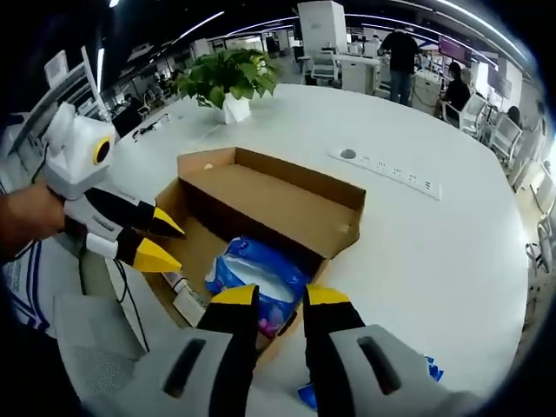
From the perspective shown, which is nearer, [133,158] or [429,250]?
[429,250]

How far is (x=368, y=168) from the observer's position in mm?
372

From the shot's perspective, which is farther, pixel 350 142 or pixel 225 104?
pixel 225 104

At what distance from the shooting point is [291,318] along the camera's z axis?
0.15 m

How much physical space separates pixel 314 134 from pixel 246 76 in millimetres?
272

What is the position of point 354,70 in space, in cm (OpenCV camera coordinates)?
(116.7, -208.5, 209.2)

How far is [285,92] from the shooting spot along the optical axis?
81.9 cm

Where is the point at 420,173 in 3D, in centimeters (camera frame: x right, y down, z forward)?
(34.4, -7.8, 34.3)

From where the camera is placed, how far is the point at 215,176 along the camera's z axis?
322 millimetres

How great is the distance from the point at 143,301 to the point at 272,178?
0.35 metres

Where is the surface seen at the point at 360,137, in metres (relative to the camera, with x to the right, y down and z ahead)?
(0.231, -0.192, 0.458)

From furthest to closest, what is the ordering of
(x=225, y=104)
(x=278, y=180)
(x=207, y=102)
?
(x=207, y=102), (x=225, y=104), (x=278, y=180)

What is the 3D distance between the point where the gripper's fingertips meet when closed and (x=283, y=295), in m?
0.07

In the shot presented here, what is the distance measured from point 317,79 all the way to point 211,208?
11.336ft

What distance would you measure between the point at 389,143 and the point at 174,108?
146.2 cm

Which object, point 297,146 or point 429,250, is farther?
point 297,146

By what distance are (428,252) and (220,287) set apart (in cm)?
33.2

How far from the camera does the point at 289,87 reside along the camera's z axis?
89.0 centimetres

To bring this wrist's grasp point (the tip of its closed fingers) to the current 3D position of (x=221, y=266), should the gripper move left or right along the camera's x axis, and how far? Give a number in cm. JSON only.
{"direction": "left", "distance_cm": 8.5}

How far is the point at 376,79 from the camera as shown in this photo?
7.035 ft

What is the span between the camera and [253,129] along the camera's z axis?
565 millimetres

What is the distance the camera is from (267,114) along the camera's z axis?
2.097 ft

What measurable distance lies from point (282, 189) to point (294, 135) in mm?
262

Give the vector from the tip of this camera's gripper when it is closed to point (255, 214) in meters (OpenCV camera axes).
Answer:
(-0.040, -0.044, 0.098)

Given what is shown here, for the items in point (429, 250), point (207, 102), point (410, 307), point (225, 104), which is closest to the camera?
point (410, 307)

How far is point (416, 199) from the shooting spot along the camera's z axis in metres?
0.30

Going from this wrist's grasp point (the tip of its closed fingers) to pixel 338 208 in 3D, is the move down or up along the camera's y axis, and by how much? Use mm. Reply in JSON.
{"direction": "up", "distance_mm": 51}
